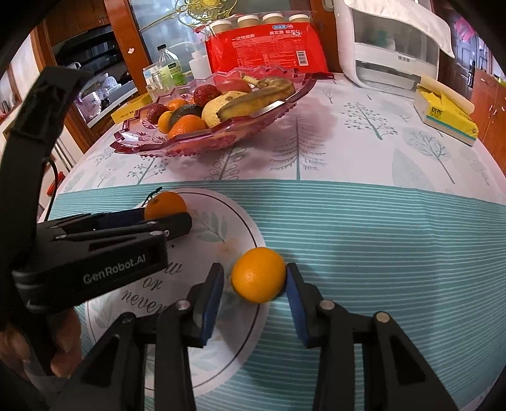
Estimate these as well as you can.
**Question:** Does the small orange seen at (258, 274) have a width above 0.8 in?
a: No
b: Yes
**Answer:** b

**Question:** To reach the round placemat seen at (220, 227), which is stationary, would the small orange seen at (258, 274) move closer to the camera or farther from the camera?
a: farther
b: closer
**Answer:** a

